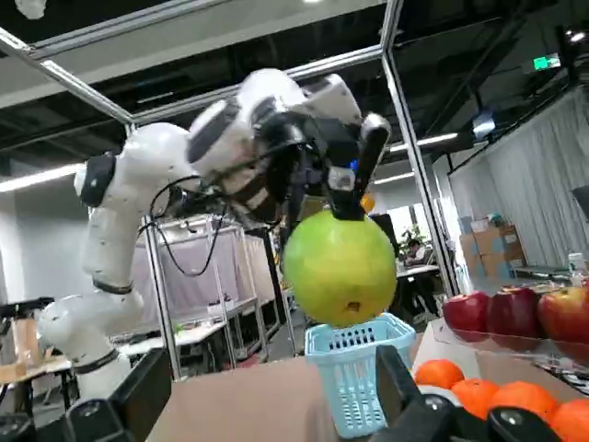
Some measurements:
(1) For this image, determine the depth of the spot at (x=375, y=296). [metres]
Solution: About 0.281m
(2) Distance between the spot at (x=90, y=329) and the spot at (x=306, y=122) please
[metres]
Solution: About 0.682m
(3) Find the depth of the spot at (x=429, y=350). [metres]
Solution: About 0.588m
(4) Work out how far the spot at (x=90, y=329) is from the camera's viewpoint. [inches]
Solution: About 29.2in
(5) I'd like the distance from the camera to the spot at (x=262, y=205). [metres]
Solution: About 0.409m
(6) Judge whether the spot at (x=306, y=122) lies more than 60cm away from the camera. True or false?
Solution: False
